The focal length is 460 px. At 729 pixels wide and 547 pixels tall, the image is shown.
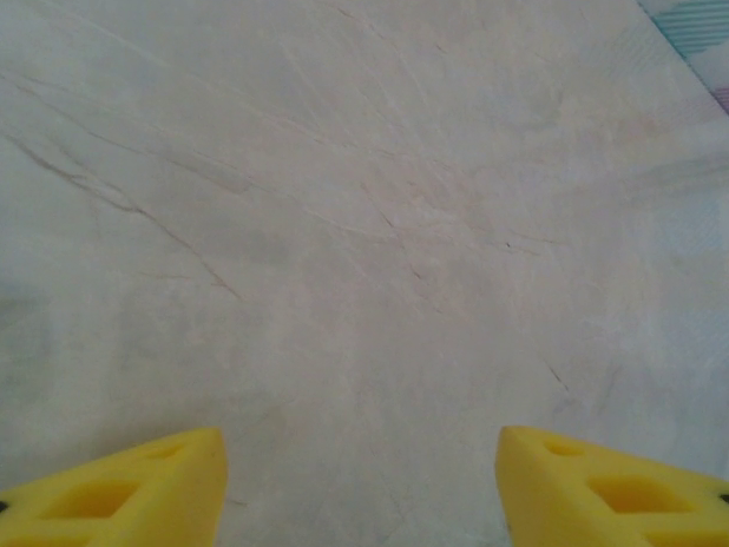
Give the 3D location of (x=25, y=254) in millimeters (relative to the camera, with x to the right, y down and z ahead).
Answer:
(-61, -3, 81)

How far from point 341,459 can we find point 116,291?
2.73 inches

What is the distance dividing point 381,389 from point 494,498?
0.219ft

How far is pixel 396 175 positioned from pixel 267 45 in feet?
0.174

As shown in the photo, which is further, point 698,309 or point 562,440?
point 698,309

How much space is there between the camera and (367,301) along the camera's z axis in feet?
0.435

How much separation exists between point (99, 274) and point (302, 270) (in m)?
0.047

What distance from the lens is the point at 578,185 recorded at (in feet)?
0.766

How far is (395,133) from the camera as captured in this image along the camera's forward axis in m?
0.149

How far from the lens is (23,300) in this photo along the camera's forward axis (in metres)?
0.080

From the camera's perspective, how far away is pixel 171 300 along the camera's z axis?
0.097m

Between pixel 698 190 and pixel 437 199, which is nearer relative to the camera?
pixel 437 199

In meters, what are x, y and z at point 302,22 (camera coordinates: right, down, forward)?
(-0.017, -0.070, 0.129)

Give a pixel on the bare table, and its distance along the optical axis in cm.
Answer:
(340, 229), 12.9 cm

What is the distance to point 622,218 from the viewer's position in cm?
26.7

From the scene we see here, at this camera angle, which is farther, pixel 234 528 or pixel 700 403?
pixel 700 403

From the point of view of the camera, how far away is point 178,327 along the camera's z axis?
9.7 centimetres

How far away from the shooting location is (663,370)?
28.2cm
